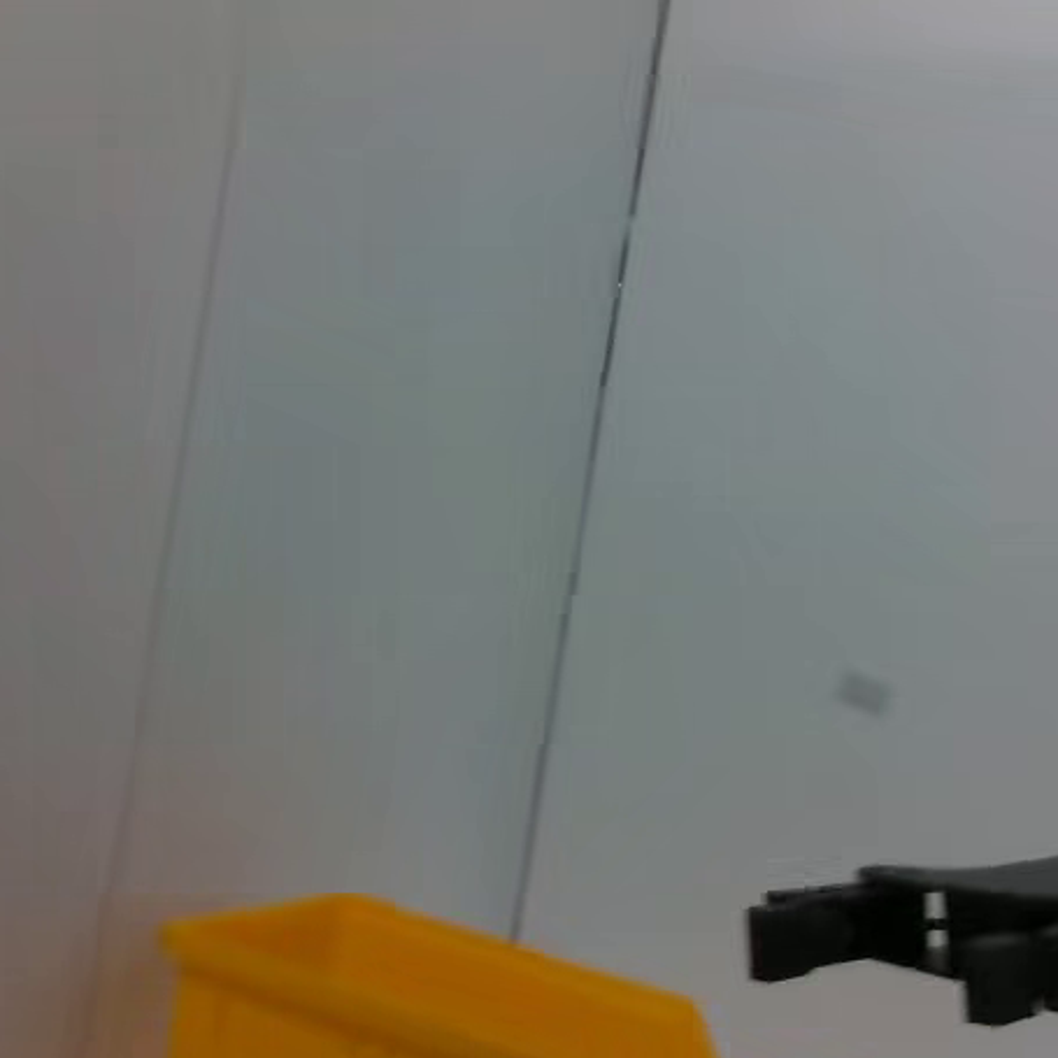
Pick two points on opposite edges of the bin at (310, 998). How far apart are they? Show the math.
Actual span ≈ 21.6 cm
Edges: (177, 1006), (691, 1006)
Span in pixels = 691 - 177 = 514 px
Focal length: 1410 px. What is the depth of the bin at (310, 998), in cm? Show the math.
Distance from the camera = focal length * actual span / span in pixels = 1410 * 21.6 / 514 = 59.3 cm
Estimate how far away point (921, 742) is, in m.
0.845
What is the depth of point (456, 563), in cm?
84.0
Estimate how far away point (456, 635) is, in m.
0.850
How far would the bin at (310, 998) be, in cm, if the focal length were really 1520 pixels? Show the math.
Distance from the camera = focal length * actual span / span in pixels = 1520 * 21.6 / 514 = 63.9 cm
